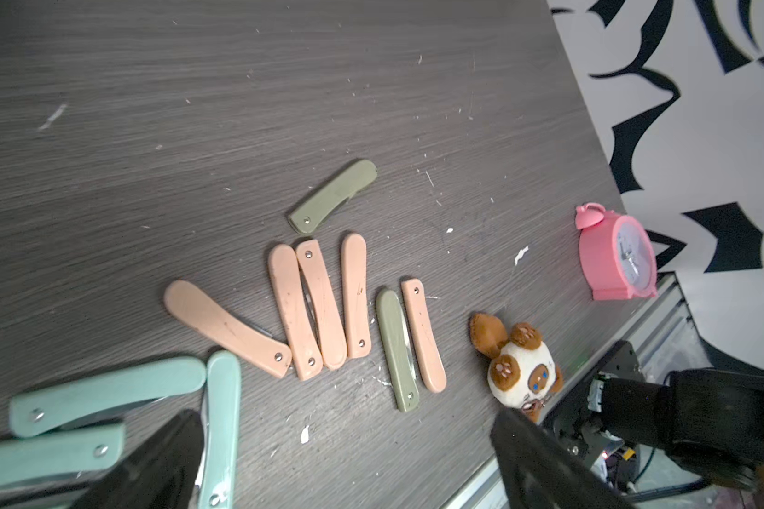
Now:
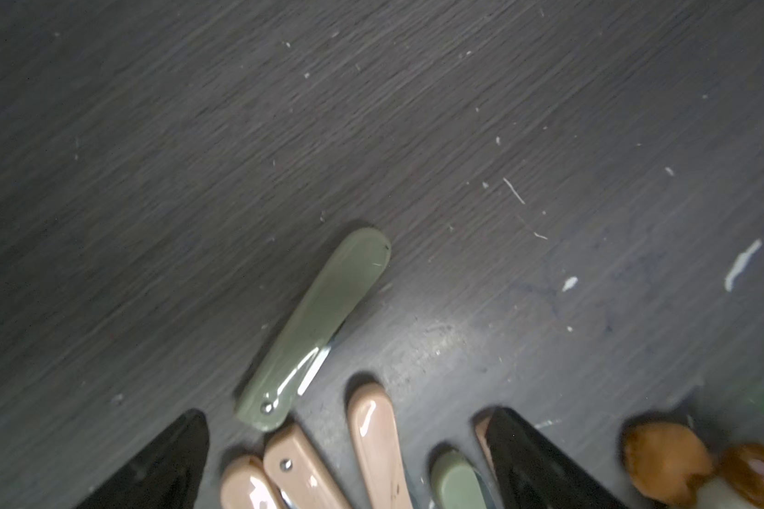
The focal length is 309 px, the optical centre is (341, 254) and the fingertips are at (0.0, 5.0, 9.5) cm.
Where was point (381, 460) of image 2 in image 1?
[355, 273]
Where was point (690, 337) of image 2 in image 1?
[500, 280]
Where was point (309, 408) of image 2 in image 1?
[320, 239]
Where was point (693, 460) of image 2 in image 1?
[499, 332]
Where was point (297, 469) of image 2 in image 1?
[314, 259]
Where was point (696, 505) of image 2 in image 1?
[500, 353]
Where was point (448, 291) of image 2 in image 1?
[397, 209]
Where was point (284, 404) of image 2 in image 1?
[313, 224]
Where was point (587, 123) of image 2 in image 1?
[461, 165]
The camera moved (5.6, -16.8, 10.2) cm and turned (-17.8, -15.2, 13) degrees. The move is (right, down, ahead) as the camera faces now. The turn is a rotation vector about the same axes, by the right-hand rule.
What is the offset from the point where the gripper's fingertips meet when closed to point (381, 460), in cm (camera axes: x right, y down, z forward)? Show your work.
Same point in image 1: (355, 273)
Lens distortion: small
Without the rotation = (355, 273) rotated by (17.8, 15.2, -13) degrees = (435, 160)
Disparity in y = 160 - 460 = -300 px
Pixels from centre = 160 - 254 = -94 px
Depth = (focal length * move down - pixels from centre * move ahead) / disparity = (309 * (-16.8) - (-94) * 10.2) / (-300) = (-5191.2 - (-958.8)) / (-300) = -4232.4 / (-300) = 14.1 cm
Right of the camera ~ 1.8 cm
Down from the camera ~ 8.9 cm
From the fingertips = (right, down, depth) - fingertips = (1.8, 8.9, 14.1) - (0.0, 5.0, 9.5) = (1.8, 3.9, 4.6) cm
Between the fingers? no
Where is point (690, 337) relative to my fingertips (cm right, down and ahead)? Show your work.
Same point in image 1: (500, 280)
Lens distortion: small
Without the rotation = (500, 280) rotated by (17.8, 15.2, -13) degrees = (625, 120)
Disparity in y = 120 - 337 = -217 px
Pixels from centre = 120 - 254 = -134 px
Depth = (focal length * move down - pixels from centre * move ahead) / disparity = (309 * (-16.8) - (-134) * 10.2) / (-217) = (-5191.2 - (-1366.8)) / (-217) = -3824.4 / (-217) = 17.6 cm
Right of the camera ~ 19.9 cm
Down from the camera ~ 4.5 cm
From the fingertips = (right, down, depth) - fingertips = (19.9, 4.5, 17.6) - (0.0, 5.0, 9.5) = (19.9, -0.5, 8.1) cm
Between the fingers? no
